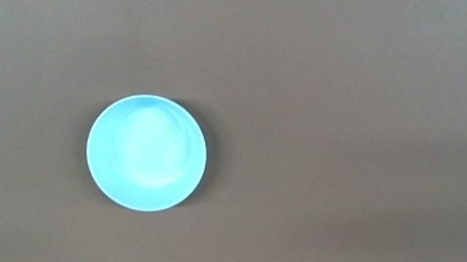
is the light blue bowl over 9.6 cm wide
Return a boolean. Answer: true
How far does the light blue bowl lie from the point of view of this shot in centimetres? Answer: approx. 56.6 cm
